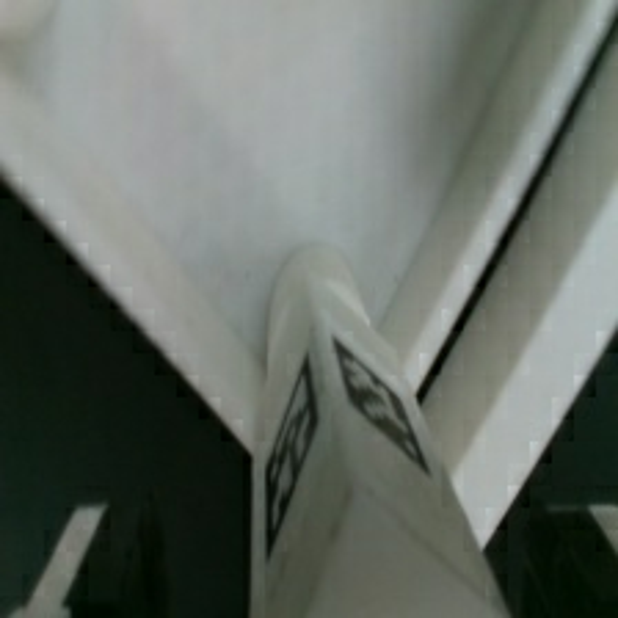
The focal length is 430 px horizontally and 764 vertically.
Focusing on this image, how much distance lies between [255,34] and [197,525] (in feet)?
0.34

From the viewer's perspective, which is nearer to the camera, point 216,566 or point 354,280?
point 354,280

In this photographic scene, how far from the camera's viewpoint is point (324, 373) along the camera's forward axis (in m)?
0.09

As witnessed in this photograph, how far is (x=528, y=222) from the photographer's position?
0.15 m

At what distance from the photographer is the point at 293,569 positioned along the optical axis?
70 millimetres

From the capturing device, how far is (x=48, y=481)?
15.9cm

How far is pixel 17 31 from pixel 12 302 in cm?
5.0

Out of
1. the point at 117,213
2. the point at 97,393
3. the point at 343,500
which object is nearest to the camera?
the point at 343,500

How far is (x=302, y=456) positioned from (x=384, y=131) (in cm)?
8.1

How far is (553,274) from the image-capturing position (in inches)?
5.26

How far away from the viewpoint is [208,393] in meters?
0.13

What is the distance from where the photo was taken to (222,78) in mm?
135

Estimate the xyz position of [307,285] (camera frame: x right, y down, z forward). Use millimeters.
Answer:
(-2, -3, 120)

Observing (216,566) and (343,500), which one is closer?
(343,500)

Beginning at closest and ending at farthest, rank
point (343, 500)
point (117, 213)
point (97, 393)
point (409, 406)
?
point (343, 500) < point (409, 406) < point (117, 213) < point (97, 393)

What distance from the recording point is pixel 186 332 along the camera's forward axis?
12.6 cm

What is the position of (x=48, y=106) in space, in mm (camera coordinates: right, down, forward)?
(-80, -34, 132)

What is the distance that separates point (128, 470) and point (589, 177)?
16.4 centimetres

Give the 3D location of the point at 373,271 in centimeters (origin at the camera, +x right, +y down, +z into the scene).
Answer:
(2.1, -0.6, 15.0)

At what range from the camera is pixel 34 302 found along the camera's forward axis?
14.6 cm

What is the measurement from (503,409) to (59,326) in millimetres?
146
